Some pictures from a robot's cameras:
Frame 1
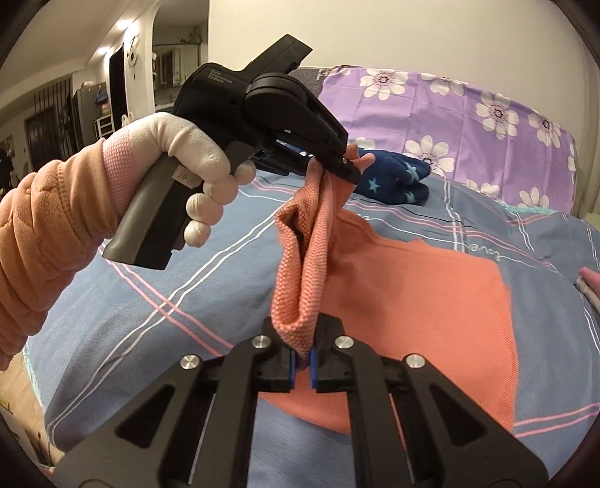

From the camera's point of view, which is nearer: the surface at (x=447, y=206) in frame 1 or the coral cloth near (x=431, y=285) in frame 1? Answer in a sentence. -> When the surface at (x=447, y=206) in frame 1 and the coral cloth near (x=431, y=285) in frame 1 are compared by distance to the camera, the closer is the coral cloth near (x=431, y=285) in frame 1.
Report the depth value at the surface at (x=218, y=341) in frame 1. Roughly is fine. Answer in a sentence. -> As far as I can tell, the surface at (x=218, y=341) in frame 1 is 7 in from the camera.
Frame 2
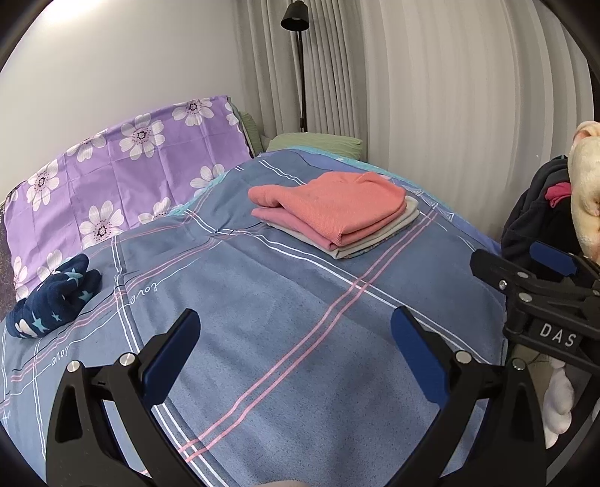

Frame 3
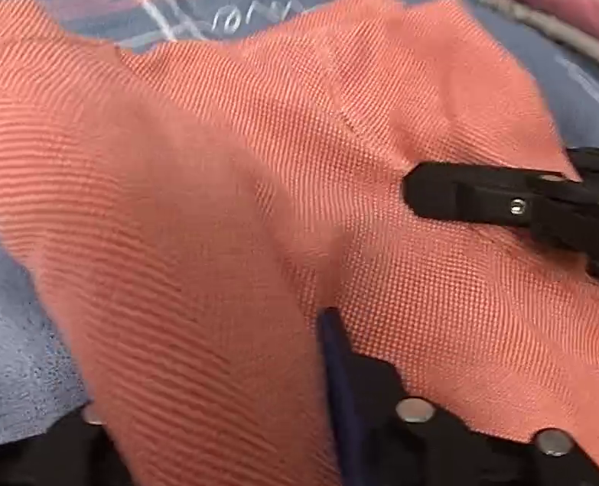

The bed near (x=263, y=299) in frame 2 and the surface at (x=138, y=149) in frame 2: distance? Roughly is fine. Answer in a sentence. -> Going straight from the bed near (x=263, y=299) in frame 2 to the surface at (x=138, y=149) in frame 2 covers 40 in.
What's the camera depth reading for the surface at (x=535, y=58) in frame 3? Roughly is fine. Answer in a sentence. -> The camera depth at the surface at (x=535, y=58) in frame 3 is 12 in.
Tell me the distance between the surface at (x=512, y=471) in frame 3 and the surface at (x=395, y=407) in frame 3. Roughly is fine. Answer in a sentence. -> The surface at (x=512, y=471) in frame 3 and the surface at (x=395, y=407) in frame 3 sit about 1 in from each other.
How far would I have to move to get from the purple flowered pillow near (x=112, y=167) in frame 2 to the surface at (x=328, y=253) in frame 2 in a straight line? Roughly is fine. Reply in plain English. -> Straight-line distance, the purple flowered pillow near (x=112, y=167) in frame 2 to the surface at (x=328, y=253) in frame 2: 41 in.
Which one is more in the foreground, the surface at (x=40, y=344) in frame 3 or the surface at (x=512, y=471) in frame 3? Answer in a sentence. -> Between the surface at (x=40, y=344) in frame 3 and the surface at (x=512, y=471) in frame 3, the lens is nearest to the surface at (x=512, y=471) in frame 3.
